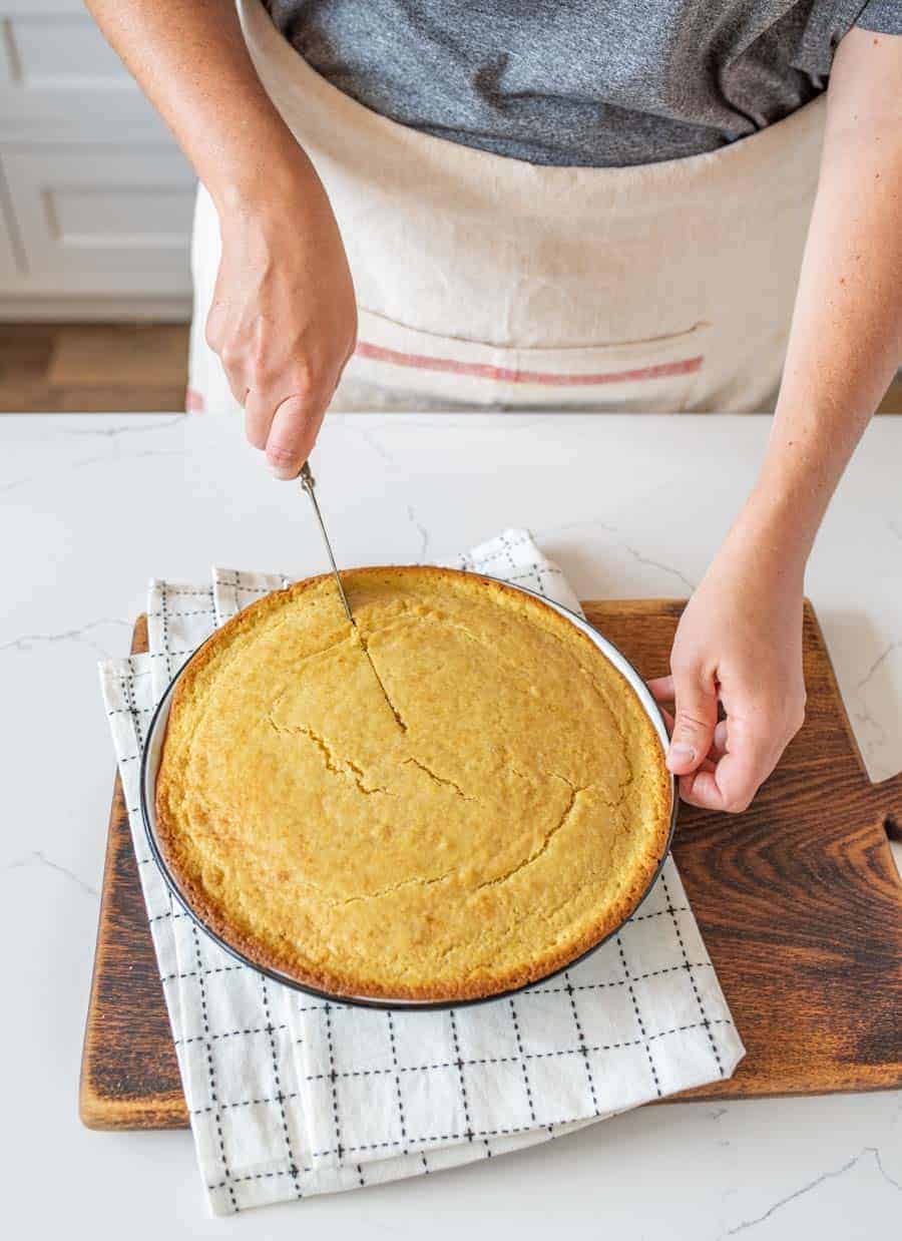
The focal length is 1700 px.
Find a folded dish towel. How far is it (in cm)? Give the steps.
Location: (403, 1067)
Edge pixels: (130, 823), (606, 1116)
Span in pixels = √((606 - 130)² + (1116 - 823)²) = 559 px
Physical span ≈ 25.4 cm
Distance from the camera = focal length · physical span / span in pixels = 1700 · 25.4 / 559 = 77.2 cm
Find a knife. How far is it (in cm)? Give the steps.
Location: (312, 493)
Edge pixels: (304, 462), (355, 629)
Span in pixels = √((355 - 304)² + (629 - 462)²) = 175 px
Physical span ≈ 8.8 cm
Distance from the camera = focal length · physical span / span in pixels = 1700 · 8.8 / 175 = 85.5 cm
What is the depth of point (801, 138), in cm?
97.6
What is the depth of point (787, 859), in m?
0.857
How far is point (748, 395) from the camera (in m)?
1.139
